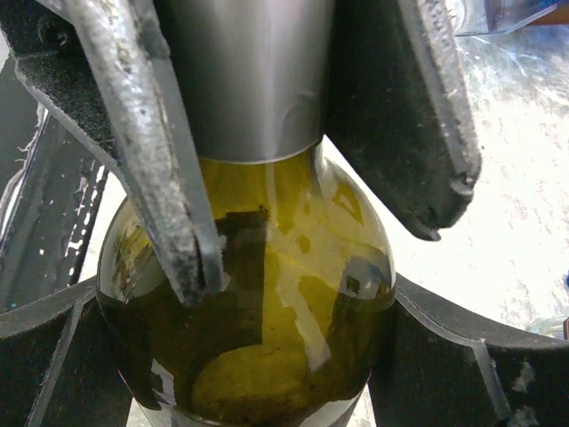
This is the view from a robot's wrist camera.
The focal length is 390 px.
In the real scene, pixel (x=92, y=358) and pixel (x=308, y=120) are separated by 76 mm, point to point.
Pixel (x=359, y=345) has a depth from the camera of 81 mm.
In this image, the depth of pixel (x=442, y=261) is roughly 310 mm.
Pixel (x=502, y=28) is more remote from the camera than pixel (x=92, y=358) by 209 mm.
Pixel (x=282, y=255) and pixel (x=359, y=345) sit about 27 mm from each other.
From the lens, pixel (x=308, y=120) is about 66 mm away.
